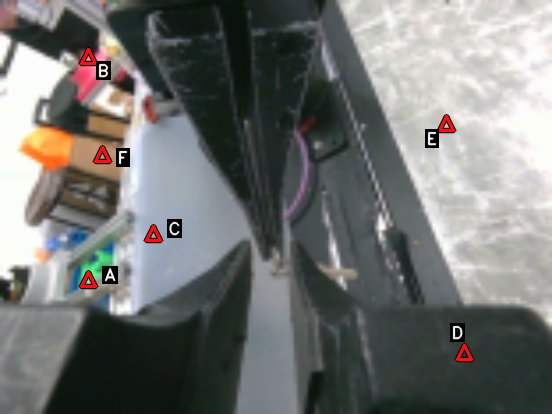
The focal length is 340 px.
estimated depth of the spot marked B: 117 centimeters
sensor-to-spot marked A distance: 78 centimeters
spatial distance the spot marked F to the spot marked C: 180 centimeters
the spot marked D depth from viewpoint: 3 centimeters
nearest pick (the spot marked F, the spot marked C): the spot marked C
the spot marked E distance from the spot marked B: 125 centimeters
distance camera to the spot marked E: 35 centimeters
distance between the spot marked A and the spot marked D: 89 centimeters
